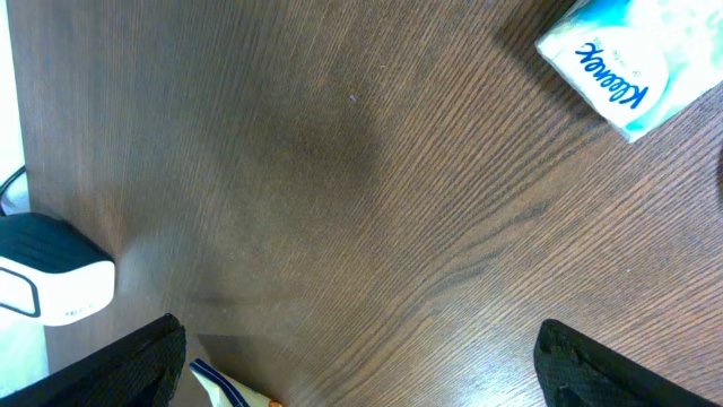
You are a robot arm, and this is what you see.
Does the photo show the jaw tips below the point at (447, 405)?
No.
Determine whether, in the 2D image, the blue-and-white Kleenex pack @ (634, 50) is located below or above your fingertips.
In the 2D image, the blue-and-white Kleenex pack @ (634, 50) is above the fingertips.
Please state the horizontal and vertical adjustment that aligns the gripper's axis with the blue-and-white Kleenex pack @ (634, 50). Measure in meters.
To center the blue-and-white Kleenex pack @ (634, 50) on the tool axis, the gripper moves 0.092 m right and 0.067 m up.
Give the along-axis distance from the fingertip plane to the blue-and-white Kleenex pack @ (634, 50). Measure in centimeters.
6.0 cm more.
